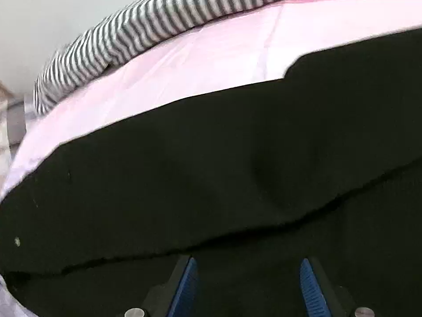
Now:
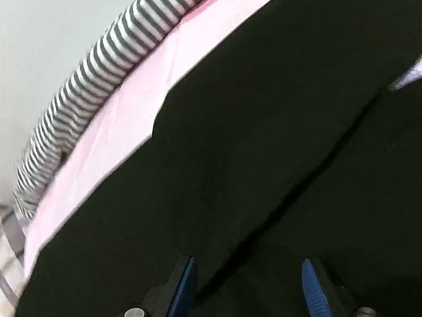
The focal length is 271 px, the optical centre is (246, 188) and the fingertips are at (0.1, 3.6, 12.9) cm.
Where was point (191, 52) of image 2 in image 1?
[295, 31]
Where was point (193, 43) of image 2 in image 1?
[297, 26]
